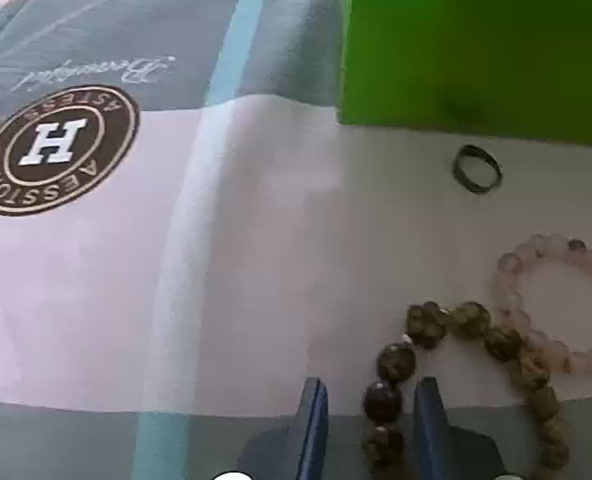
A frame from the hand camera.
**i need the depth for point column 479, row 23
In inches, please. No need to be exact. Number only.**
6

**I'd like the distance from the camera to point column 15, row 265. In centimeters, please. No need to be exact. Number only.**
16

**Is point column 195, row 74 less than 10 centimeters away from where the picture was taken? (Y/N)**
N

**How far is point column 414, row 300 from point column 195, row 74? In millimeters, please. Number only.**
150

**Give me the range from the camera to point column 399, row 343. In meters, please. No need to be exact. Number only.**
0.14

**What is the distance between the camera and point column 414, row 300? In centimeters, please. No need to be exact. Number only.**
15

